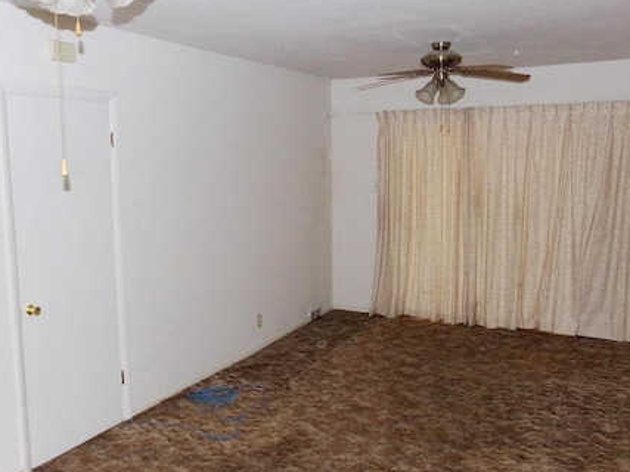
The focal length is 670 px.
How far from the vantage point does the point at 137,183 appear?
4.19 metres

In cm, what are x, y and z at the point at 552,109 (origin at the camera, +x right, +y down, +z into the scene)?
(206, -110, 595)

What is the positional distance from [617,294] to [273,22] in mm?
3930

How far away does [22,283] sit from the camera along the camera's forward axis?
3.40 meters

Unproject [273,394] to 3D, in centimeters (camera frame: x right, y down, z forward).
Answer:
(-29, 111, 466)

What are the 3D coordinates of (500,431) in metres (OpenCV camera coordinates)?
(1.12, 1.18, 4.06)

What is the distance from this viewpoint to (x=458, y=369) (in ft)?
17.0

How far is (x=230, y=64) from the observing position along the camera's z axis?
16.7 ft

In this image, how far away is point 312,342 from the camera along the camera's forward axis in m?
5.91

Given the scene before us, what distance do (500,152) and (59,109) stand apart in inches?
159

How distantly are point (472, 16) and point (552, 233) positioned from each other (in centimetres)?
290

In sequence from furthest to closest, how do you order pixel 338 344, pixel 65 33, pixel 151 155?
pixel 338 344, pixel 151 155, pixel 65 33

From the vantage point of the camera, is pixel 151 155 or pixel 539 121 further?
pixel 539 121

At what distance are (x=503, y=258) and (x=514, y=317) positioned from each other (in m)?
0.56

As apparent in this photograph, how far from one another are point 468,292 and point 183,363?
9.78 ft

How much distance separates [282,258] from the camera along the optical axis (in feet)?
19.7

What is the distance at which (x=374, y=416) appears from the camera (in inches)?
168

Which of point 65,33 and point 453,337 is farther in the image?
point 453,337

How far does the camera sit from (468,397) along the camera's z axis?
15.1 ft

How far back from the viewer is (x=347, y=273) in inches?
279

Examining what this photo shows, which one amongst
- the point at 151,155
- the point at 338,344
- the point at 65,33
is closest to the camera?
the point at 65,33

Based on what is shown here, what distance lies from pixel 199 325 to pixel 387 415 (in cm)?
151

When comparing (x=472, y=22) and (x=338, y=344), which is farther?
(x=338, y=344)
